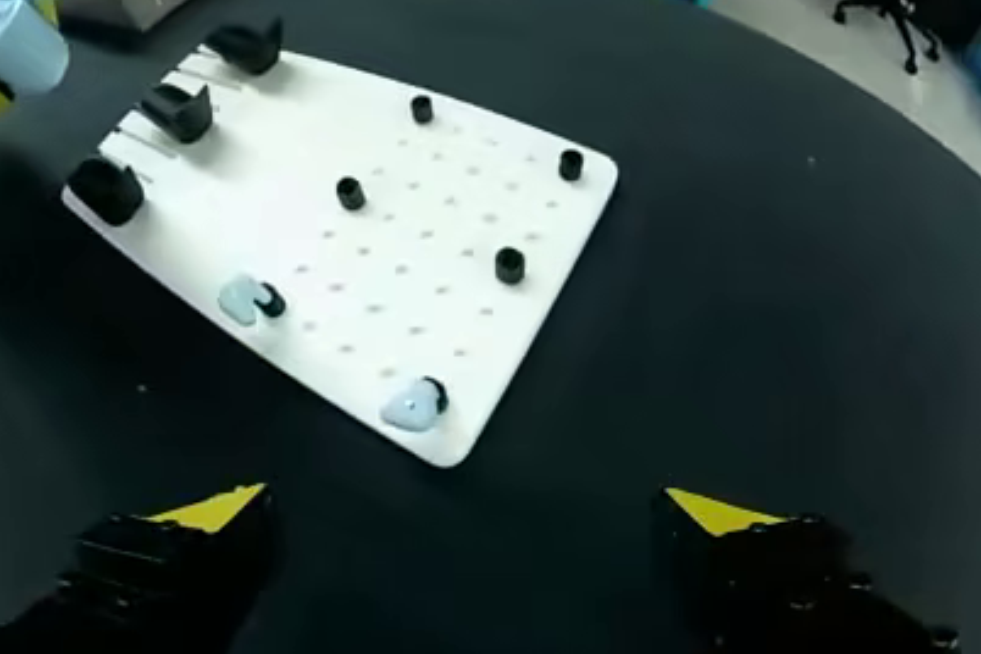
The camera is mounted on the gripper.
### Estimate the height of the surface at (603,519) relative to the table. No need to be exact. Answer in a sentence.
Its height is 0.00 meters.

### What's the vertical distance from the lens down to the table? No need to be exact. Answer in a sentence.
It's 0.19 meters up.

